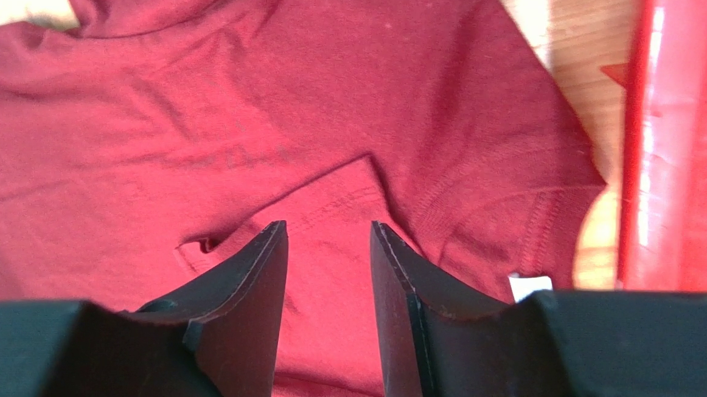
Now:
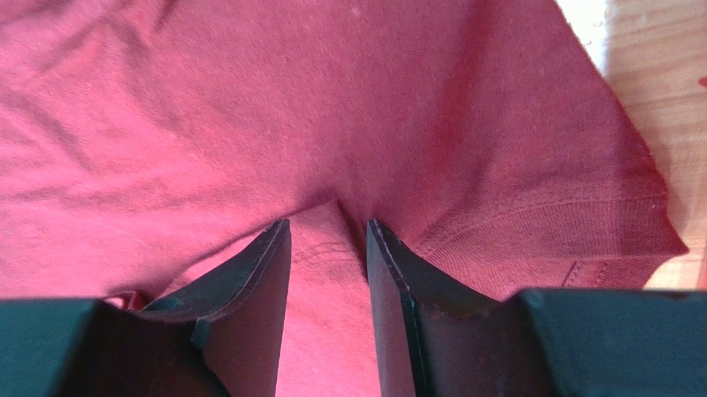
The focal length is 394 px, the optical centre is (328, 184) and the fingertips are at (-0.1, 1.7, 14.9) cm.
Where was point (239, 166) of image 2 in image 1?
[301, 133]
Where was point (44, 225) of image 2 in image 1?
[142, 184]
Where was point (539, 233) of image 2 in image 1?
[509, 175]
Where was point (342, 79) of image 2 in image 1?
[378, 70]
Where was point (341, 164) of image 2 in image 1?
[374, 130]
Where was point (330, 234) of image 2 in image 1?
[364, 180]
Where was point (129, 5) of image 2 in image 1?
[241, 19]
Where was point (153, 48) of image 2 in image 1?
[248, 49]
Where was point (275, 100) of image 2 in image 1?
[331, 84]
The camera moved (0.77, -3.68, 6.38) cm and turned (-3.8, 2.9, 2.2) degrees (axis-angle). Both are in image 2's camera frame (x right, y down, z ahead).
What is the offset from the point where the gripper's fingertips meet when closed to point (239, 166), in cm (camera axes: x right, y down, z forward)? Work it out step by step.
In image 1: (301, 133)
Lens distortion: small
With the camera's turn undone = (301, 133) rotated by (3.8, -2.9, -2.2) degrees = (278, 107)
Parallax in y = 107 − 166 = -59 px
Pixels from centre = 107 − 184 = -77 px
Depth = (focal length × move down − pixels from centre × move ahead) ÷ parallax = (394 × (-3.68) − (-77) × 6.38) ÷ (-59) = (-1449.92 − (-491.26)) ÷ (-59) = -958.66 ÷ (-59) = 16.2 cm
Right of the camera = (x − centre x) × depth ÷ focal length = (239 − 328) × 16.2 ÷ 394 = -3.7 cm
Down from the camera = (y − centre y) × depth ÷ focal length = (166 − 184) × 16.2 ÷ 394 = -0.7 cm
Offset = (right, down, depth) − fingertips = (-3.7, -0.7, 16.2) − (-0.1, 1.7, 14.9) = (-3.6, -2.4, 1.3) cm
Between the fingers? no
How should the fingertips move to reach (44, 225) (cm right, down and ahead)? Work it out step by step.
In image 1: (142, 184)
Lens distortion: small
With the camera's turn undone = (142, 184) rotated by (3.8, -2.9, -2.2) degrees = (116, 165)
Parallax in x = 116 − 44 = 72 px
Pixels from centre = 116 − 328 = -212 px
Depth = (focal length × move right − pixels from centre × move ahead) ÷ parallax = (394 × 0.77 − (-212) × 6.38) ÷ 72 = (303.38 − (-1352.56)) ÷ 72 = 1655.94 ÷ 72 = 23.0 cm
Right of the camera ≈ -16.9 cm
Down from the camera ≈ 2.4 cm
Offset = (right, down, depth) − fingertips = (-16.9, 2.4, 23.0) − (-0.1, 1.7, 14.9) = (-16.8, 0.7, 8.1) cm
Between the fingers? no
